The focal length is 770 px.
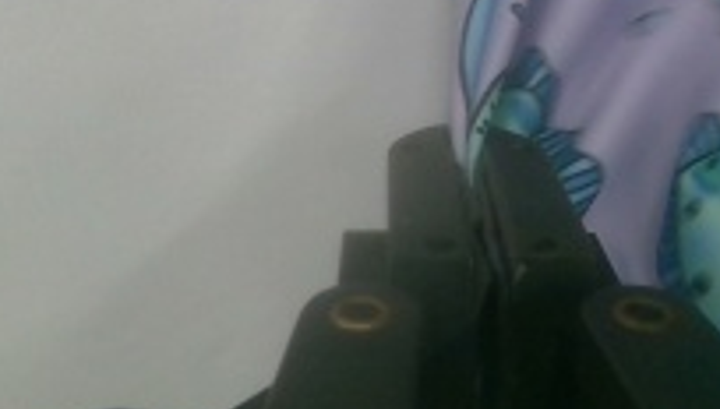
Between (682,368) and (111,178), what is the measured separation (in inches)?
4.09

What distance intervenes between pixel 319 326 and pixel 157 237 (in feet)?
0.226

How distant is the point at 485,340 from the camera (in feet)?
0.275

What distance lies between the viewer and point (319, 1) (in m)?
0.151

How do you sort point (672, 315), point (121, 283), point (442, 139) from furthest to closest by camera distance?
point (121, 283) → point (442, 139) → point (672, 315)

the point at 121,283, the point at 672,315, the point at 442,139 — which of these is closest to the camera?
the point at 672,315

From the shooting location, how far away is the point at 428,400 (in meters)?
0.082

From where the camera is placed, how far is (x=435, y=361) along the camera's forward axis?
0.081 m

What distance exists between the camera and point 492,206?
0.285 ft

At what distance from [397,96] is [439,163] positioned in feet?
0.159

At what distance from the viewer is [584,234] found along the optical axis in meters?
0.079

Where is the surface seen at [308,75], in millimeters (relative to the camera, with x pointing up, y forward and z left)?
(25, 145, 10)

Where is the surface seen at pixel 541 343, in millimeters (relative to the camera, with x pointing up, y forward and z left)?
(-14, 77, -18)

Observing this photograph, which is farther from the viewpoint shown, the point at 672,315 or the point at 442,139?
the point at 442,139

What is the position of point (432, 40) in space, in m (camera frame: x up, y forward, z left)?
(0.032, 0.148, -0.014)

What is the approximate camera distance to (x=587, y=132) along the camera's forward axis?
0.401 ft

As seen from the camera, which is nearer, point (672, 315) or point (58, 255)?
point (672, 315)

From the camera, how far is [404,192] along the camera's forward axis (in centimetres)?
9.2

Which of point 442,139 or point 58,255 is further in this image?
point 58,255

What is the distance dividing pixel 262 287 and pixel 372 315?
0.059 metres

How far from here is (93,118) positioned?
0.141 metres

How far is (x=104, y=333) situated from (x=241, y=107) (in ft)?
0.150
